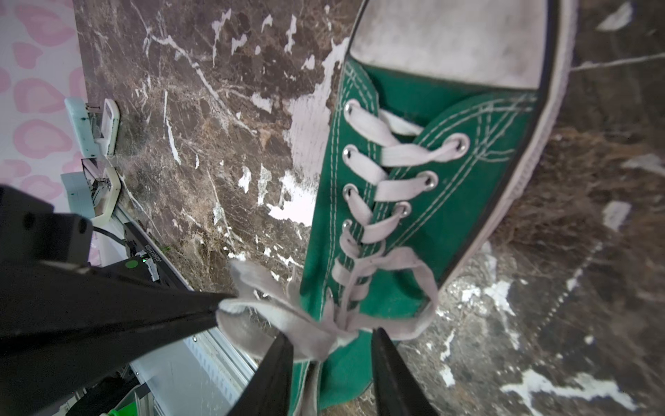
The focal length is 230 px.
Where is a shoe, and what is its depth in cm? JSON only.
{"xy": [451, 91], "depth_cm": 8.4}
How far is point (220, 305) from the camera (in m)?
0.106
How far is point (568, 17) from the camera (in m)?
0.072
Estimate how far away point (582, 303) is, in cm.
10.7
